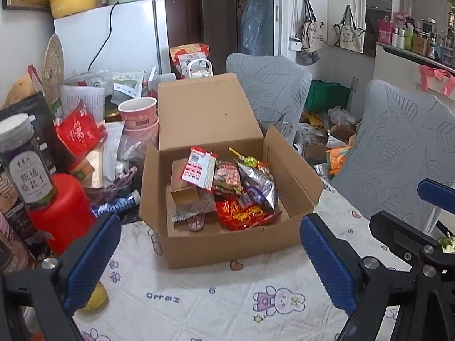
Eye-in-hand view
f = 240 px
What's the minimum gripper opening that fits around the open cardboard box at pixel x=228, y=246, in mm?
~270 millimeters
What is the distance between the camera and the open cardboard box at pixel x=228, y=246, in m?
~0.319 meters
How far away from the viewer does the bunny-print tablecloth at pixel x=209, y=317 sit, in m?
~0.266 meters
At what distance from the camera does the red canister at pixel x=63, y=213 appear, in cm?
~26.7 centimeters
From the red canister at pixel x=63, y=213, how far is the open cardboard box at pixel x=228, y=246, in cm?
~23.7 centimeters
